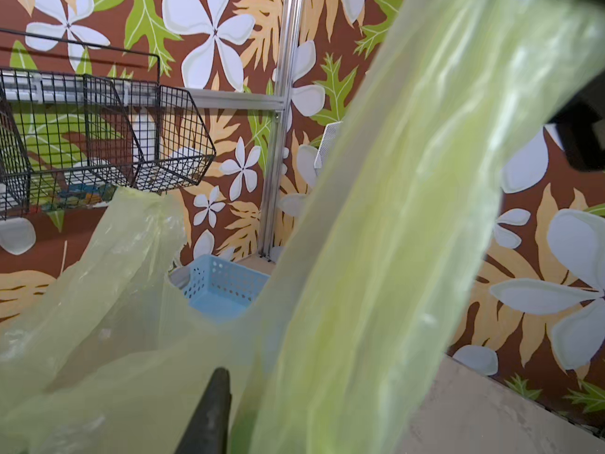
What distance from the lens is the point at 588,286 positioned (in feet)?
1.87

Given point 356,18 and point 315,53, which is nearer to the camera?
point 356,18

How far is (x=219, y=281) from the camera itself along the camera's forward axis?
660mm

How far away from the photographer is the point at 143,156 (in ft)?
1.63

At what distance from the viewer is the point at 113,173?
47.8 cm

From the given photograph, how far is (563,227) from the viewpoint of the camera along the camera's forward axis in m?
0.56

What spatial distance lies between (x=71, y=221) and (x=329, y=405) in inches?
21.05

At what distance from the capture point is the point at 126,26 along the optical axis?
422 millimetres

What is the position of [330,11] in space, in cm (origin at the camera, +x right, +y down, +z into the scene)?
(5.7, -44.4, 67.9)

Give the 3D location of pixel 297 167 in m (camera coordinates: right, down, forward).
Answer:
(-0.018, -0.148, 0.820)

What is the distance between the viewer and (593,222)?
1.780ft

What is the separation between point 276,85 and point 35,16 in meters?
0.51

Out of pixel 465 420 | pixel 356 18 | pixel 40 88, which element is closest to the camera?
pixel 40 88

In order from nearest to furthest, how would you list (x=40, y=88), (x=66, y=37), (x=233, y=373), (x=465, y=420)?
(x=233, y=373) → (x=40, y=88) → (x=66, y=37) → (x=465, y=420)

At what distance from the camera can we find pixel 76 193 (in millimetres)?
330

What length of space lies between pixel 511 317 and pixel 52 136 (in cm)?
81.4

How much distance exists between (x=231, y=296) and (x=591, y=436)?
0.62 meters

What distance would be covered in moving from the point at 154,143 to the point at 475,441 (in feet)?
2.12

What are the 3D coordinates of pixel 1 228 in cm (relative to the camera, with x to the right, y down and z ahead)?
(-41.0, 0.3, 37.1)

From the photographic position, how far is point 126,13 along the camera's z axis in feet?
1.37

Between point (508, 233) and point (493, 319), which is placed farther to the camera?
point (493, 319)

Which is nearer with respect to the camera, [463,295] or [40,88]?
[463,295]

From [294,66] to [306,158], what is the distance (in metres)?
0.21
